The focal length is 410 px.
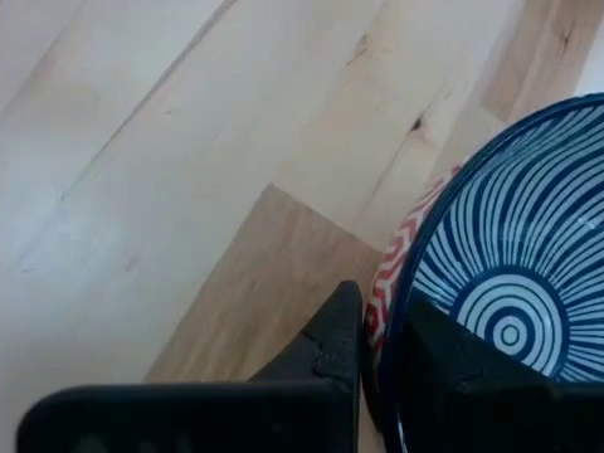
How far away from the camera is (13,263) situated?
11.1 centimetres

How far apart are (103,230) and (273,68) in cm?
7.5

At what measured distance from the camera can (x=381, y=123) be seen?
0.147m

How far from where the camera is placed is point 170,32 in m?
0.133

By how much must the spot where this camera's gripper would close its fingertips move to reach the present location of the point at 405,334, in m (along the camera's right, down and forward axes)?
(0.001, 0.001, -0.032)

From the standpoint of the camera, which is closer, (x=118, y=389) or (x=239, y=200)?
(x=118, y=389)

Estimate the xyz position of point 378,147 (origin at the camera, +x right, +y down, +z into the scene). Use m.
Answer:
(0.028, -0.028, 0.145)

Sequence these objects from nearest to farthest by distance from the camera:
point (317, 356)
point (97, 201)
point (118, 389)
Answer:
point (118, 389) < point (317, 356) < point (97, 201)

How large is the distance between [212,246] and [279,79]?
0.061 metres

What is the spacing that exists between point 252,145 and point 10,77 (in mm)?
68

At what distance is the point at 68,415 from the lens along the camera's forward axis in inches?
1.45

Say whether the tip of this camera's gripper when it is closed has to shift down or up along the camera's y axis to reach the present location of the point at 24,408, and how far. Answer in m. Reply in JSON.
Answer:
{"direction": "down", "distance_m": 0.025}

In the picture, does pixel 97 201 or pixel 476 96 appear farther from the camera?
pixel 476 96

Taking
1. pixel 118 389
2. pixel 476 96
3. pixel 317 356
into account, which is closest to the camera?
pixel 118 389

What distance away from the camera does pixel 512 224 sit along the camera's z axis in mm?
123

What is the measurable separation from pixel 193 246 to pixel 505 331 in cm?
10.1

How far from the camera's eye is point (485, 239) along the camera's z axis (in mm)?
122

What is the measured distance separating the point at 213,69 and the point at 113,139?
0.125 feet

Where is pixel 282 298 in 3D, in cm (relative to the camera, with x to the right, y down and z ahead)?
(-0.6, 2.2, 12.7)

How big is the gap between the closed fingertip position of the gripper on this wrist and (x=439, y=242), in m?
0.028

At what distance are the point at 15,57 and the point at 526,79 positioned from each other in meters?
0.186

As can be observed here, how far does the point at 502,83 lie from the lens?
0.167 meters

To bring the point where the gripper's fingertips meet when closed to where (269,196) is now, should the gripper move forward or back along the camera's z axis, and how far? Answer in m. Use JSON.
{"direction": "forward", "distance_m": 0.024}

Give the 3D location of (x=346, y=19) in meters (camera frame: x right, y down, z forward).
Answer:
(0.017, -0.078, 0.152)

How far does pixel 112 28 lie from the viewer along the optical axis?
129 millimetres

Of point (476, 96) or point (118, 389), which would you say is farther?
point (476, 96)

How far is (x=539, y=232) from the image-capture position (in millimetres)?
124
